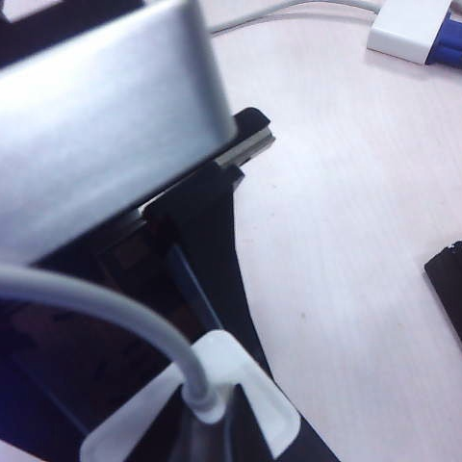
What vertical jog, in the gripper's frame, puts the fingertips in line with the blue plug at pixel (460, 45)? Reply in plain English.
For the arm to point straight at the blue plug at pixel (460, 45), its up/down shift in the end effector's frame is 4.2 cm up.
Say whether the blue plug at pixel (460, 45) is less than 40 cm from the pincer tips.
yes
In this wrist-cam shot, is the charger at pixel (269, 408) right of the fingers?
yes
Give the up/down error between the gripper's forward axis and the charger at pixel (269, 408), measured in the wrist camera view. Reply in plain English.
Seen from the wrist camera, the charger at pixel (269, 408) sits off the gripper axis vertically, at 0.1 cm down.
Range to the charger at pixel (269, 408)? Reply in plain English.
In this image, the depth of the charger at pixel (269, 408) is roughly 9.5 cm.
